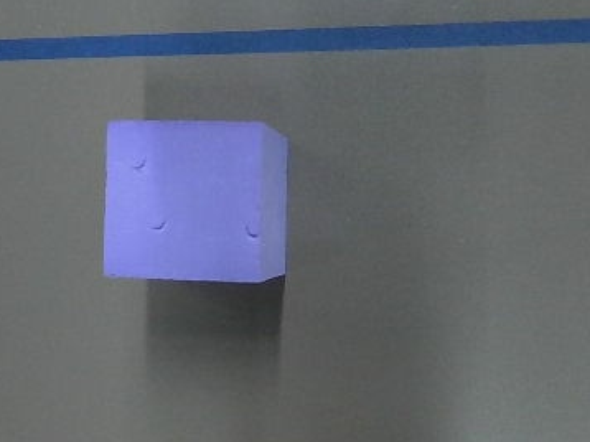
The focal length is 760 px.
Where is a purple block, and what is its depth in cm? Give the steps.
Location: (196, 188)
Endpoints: (106, 198), (284, 202)
Size in pixels = sqrt((284 - 106)**2 + (202 - 198)**2) = 178 px
Physical size ~ 7.3 cm
Distance from the camera = focal length * physical size / size in pixels = 760 * 7.3 / 178 = 31.2 cm
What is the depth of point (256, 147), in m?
0.280
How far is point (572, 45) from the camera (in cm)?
31.8
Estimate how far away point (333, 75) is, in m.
0.335
